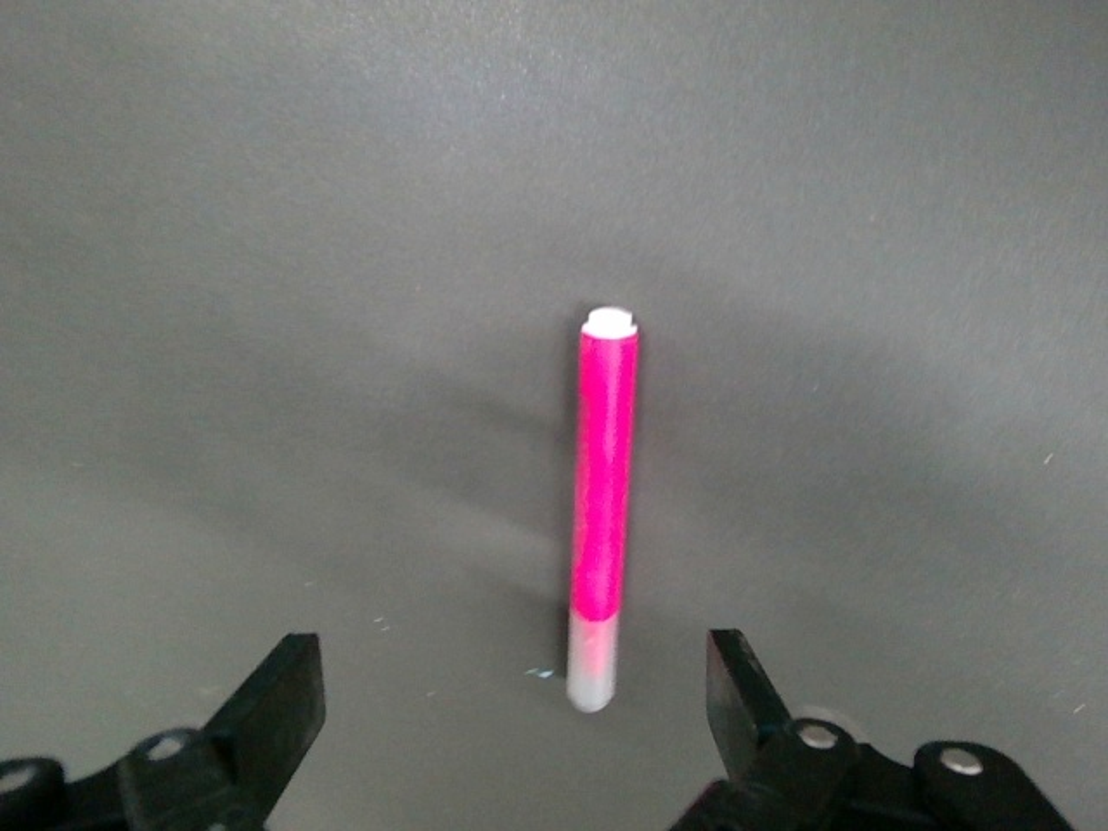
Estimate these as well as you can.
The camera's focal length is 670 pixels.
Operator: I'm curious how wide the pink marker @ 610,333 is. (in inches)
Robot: 0.6
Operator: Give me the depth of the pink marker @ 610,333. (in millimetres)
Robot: 182
